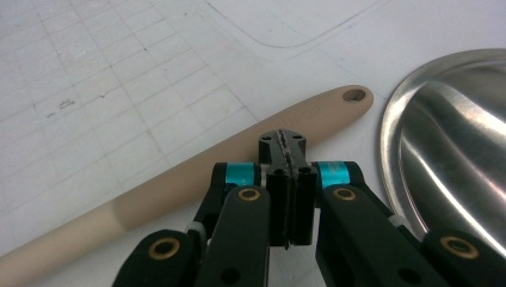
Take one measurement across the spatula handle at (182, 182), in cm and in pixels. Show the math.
Actual size ≈ 1.5 cm
Edge pixels: (174, 166), (192, 201)
Apparent size = √((192 - 174)² + (201 - 166)²) = 39 px
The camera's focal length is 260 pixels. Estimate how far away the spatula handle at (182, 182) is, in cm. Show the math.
Depth = focal length × actual size / apparent size = 260 × 1.5 / 39 = 10.0 cm
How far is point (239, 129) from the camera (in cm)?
13.1
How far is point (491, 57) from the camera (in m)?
0.138
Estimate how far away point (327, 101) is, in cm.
10.7
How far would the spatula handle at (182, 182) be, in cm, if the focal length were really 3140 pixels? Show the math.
Depth = focal length × actual size / apparent size = 3140 × 1.5 / 39 = 120.8 cm
